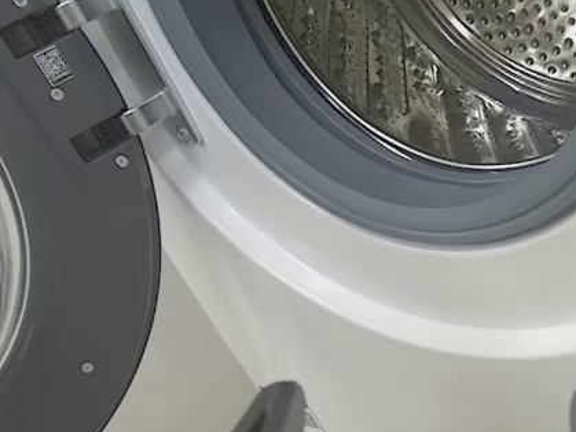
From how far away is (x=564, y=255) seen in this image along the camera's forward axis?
363 mm

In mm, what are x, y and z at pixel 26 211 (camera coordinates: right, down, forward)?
(-158, -1, 452)

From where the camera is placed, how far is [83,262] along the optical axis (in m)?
0.481

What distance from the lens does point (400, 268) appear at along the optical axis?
455 mm

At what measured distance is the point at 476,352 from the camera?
431mm

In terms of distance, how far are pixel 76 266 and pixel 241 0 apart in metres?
0.207

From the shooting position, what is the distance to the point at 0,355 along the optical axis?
0.470m

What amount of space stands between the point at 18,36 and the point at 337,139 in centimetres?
19.9

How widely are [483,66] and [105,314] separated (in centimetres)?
40.1

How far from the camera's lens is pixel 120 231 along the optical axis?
493mm

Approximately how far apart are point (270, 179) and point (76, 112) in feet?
0.415

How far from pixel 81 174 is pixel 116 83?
0.063 m

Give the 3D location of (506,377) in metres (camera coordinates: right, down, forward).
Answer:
(0.144, 0.108, 0.426)

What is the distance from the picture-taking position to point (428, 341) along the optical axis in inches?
17.94

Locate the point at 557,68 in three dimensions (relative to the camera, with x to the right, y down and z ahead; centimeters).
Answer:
(24.6, -13.7, 60.5)

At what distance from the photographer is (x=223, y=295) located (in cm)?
59.0

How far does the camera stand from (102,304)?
496 millimetres

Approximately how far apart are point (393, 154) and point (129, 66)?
7.13 inches
